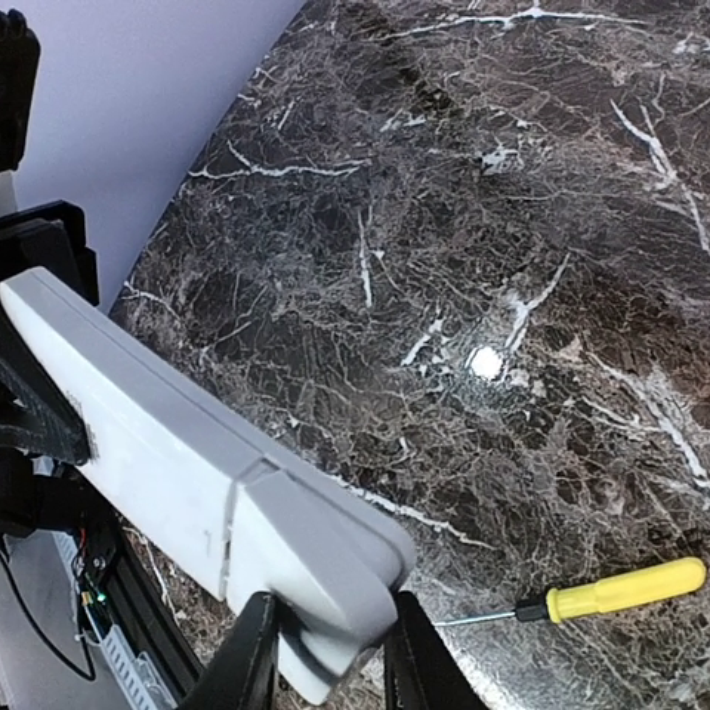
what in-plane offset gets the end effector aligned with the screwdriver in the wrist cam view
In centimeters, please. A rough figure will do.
16 cm to the right, 9 cm down
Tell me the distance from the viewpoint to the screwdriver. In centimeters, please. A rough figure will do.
19 cm
